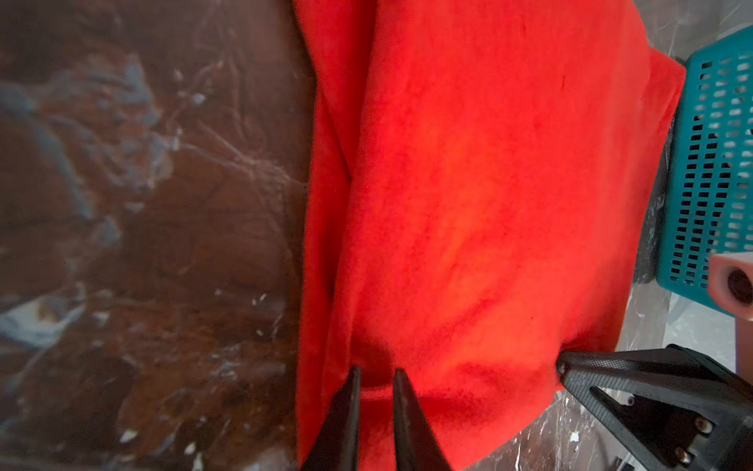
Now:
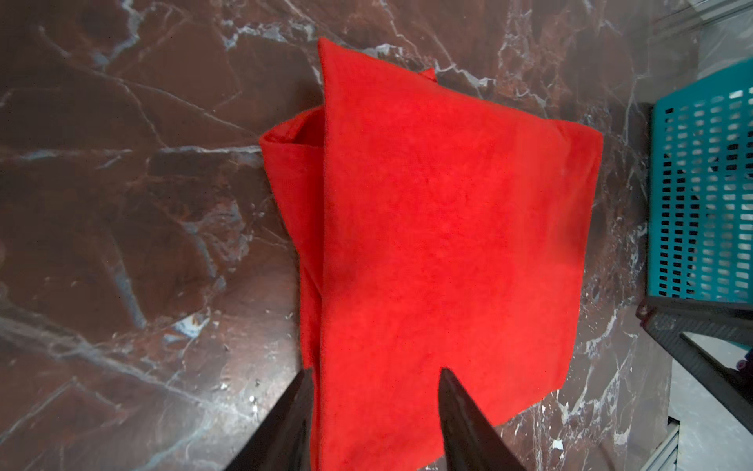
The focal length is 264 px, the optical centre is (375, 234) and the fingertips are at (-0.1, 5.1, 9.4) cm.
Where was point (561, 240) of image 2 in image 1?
[633, 186]
